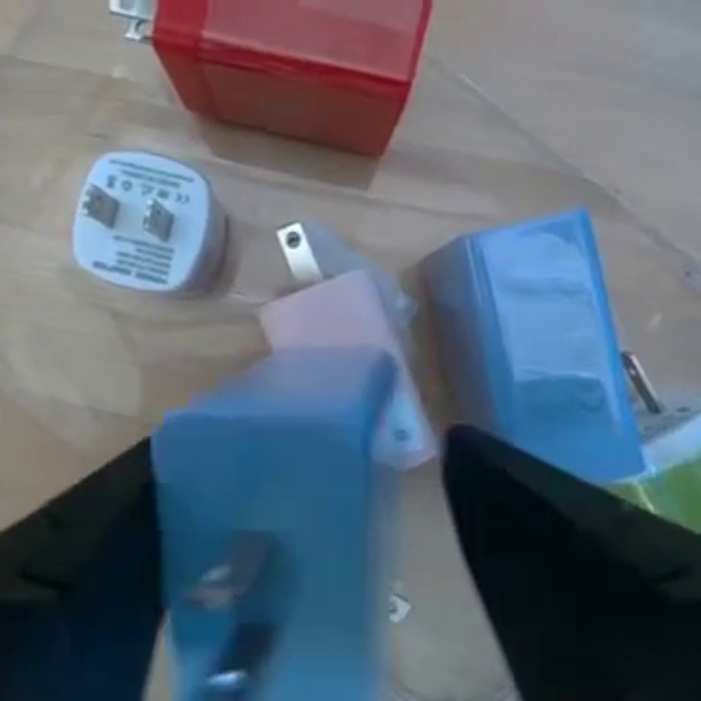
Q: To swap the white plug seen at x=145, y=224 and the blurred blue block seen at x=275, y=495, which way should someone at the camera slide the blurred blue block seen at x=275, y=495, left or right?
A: left
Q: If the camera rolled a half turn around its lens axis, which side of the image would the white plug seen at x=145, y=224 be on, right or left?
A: right
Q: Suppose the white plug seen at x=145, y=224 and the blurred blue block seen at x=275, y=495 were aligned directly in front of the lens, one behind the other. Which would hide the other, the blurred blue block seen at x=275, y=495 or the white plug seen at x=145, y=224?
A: the blurred blue block
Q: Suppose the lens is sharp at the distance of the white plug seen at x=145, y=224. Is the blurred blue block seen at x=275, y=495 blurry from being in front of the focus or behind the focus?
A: in front of the focus
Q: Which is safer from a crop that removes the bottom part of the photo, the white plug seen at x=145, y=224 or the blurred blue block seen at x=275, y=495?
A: the white plug
